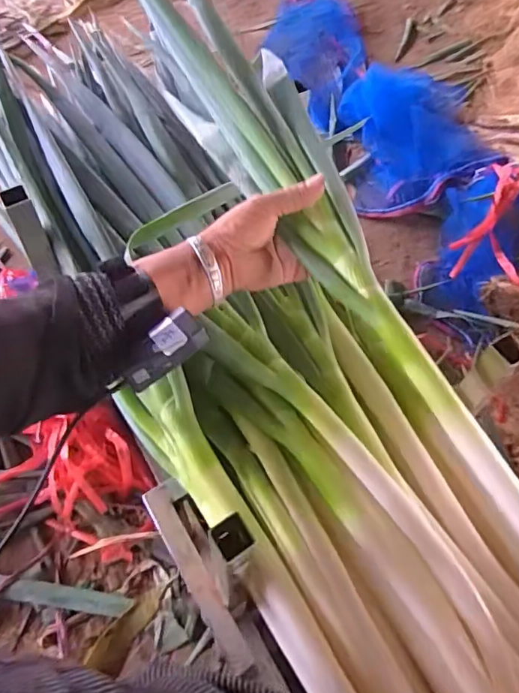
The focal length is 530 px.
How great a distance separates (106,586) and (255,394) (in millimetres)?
434

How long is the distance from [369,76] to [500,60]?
43.0 cm

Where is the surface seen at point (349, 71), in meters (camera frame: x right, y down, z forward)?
(0.230, -0.708, 1.280)

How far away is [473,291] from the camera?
0.937 m

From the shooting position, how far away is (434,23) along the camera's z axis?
1.440m

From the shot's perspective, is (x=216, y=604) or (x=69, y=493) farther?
(x=69, y=493)

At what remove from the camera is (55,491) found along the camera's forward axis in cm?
77.5

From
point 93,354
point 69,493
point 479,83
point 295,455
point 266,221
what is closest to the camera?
point 93,354

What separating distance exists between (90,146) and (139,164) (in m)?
0.064

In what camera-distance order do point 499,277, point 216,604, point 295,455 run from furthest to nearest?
point 499,277
point 216,604
point 295,455

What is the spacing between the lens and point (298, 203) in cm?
45.5

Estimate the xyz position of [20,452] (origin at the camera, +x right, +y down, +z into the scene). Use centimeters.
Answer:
(-38.6, 16.5, 85.6)

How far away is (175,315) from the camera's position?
16.09 inches

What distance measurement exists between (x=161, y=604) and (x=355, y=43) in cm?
132.2

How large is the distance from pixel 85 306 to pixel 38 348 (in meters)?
0.046

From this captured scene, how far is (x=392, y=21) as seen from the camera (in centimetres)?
143.1

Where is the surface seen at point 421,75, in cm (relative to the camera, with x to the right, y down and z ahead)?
(41.7, -70.1, 129.4)

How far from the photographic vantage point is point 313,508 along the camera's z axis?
0.520 metres

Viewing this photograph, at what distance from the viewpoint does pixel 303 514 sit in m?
0.523

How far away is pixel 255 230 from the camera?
454mm

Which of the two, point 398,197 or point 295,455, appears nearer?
point 295,455
